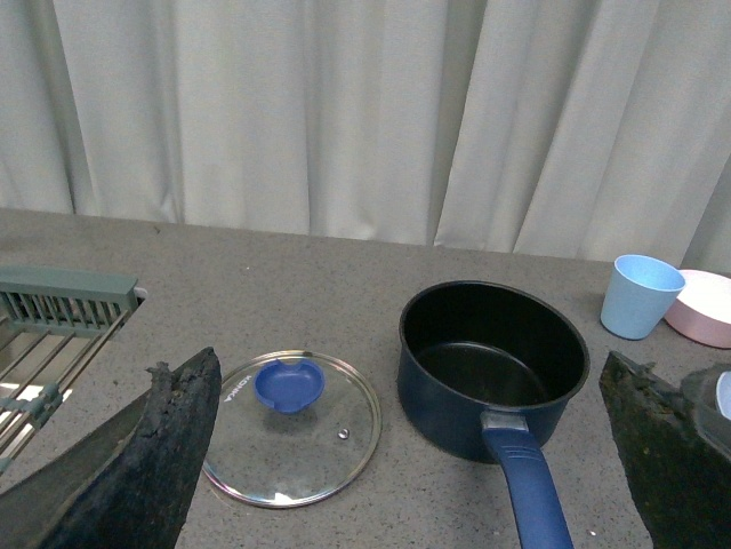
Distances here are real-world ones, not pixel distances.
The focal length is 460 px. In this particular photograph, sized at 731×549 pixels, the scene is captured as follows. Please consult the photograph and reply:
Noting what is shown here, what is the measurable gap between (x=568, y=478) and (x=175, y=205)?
66.3cm

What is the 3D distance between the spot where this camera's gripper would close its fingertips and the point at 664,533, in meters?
0.06

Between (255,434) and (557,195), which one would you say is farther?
(557,195)

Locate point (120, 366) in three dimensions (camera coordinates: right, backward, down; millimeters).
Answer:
(-256, -475, 89)

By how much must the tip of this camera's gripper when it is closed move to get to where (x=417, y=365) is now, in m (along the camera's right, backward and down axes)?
(0.033, -0.270, 0.050)

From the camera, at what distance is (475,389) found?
466mm

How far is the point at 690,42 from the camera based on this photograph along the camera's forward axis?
1.794 feet

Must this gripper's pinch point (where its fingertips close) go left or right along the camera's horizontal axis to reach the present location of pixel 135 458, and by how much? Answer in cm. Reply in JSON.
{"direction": "left", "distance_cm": 4.5}

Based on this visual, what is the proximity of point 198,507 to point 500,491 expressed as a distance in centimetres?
24.4

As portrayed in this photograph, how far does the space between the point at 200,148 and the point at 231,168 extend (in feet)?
0.17

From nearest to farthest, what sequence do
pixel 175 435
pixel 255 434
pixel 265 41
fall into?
pixel 175 435, pixel 255 434, pixel 265 41

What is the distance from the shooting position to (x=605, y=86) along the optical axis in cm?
55.8

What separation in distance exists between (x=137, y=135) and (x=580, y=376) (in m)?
0.65

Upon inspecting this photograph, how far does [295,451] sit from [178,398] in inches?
13.52

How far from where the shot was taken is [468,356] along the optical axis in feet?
1.65

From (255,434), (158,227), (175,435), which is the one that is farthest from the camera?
(158,227)

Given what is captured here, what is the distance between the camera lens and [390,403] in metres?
0.45

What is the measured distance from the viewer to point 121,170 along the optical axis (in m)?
0.69

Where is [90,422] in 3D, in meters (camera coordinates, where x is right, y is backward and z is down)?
(-0.251, -0.414, 0.129)

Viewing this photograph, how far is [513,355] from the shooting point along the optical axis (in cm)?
49.8

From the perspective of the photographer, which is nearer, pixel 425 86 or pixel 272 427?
pixel 272 427

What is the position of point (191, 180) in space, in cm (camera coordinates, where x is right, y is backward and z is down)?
(-26.7, -69.9, -15.6)

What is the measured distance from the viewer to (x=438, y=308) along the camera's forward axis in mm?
483

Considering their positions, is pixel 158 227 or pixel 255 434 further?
pixel 158 227

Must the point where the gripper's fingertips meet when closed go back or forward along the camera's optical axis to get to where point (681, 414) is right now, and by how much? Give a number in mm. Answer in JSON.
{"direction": "back", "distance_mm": 25}

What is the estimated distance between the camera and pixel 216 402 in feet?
0.32

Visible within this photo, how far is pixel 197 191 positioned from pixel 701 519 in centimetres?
73.2
